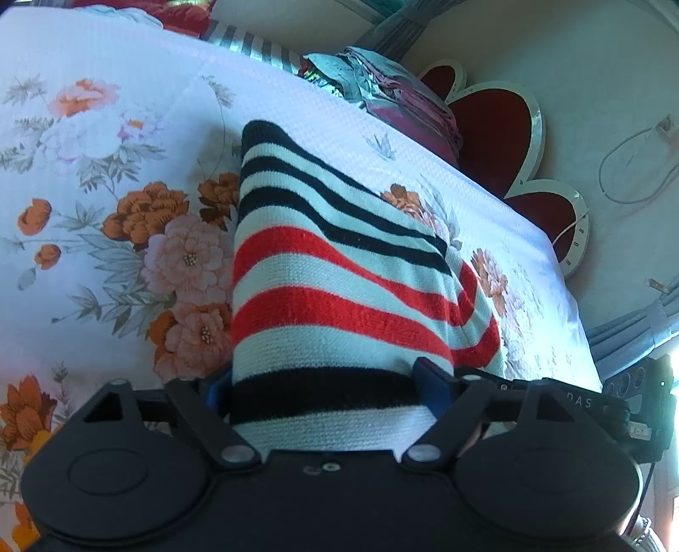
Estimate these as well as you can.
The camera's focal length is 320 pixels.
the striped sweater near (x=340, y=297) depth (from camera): 0.13m
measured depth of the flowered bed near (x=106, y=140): 0.16m
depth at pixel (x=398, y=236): 0.22m
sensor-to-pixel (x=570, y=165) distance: 0.88m
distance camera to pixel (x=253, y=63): 0.32m
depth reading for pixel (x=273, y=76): 0.33m
